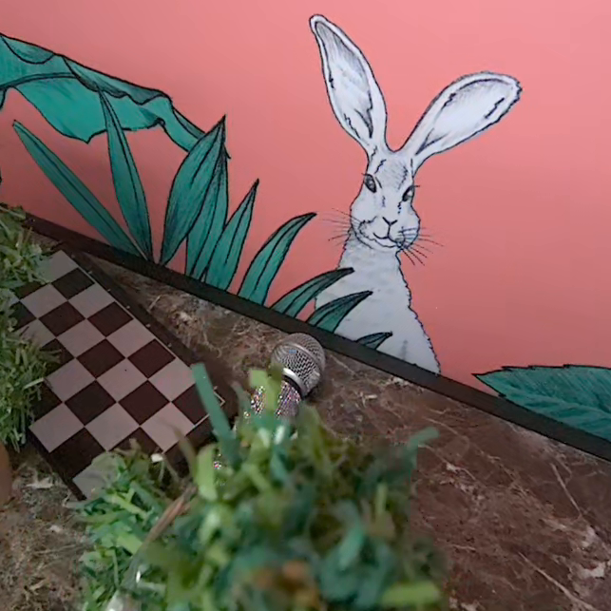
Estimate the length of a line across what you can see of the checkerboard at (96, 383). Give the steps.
Real size ≈ 13.5 cm
Edges: (42, 449), (146, 323)
Apparent size = √((146 - 42)² + (449 - 323)²) = 163 px
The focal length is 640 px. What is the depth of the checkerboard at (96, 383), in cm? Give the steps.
Distance = focal length × real size / apparent size = 640 × 13.5 / 163 = 53.0 cm
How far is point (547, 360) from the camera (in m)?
0.591
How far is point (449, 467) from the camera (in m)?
0.554
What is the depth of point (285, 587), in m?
0.085
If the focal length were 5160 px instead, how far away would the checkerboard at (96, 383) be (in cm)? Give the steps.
Distance = focal length × real size / apparent size = 5160 × 13.5 / 163 = 427.4 cm
